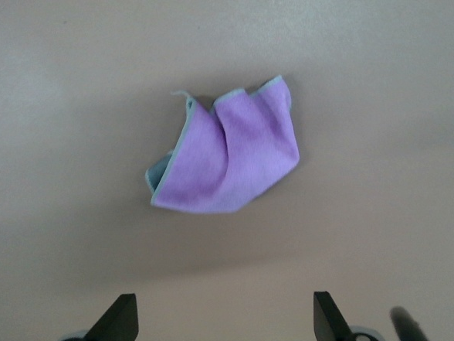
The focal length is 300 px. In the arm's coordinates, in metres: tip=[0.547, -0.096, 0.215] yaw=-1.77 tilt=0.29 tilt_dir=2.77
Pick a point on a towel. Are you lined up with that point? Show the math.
Towel: pixel (236, 147)
Spot straight below the gripper: (243, 169)
Offset right in the image ~ -0.008 m
Offset up in the image ~ 0.027 m
Image right, in the arm's axes = (cos(yaw), sin(yaw)) = (cos(-1.77), sin(-1.77)) = (-0.198, -0.980)
Image up, in the arm's axes = (-sin(yaw), cos(yaw)) = (0.980, -0.198)
Move = offset right * image right + offset up * image up = -0.008 * (-0.198, -0.980) + 0.027 * (0.980, -0.198) = (0.028, 0.002) m
Goal = tip + move = (0.547, -0.096) + (0.028, 0.002) = (0.575, -0.094) m
Distance to move = sqrt(0.028**2 + 0.002**2) = 0.028 m
Lined up (within 0.02 m)? 0.028 >= 0.02, so no
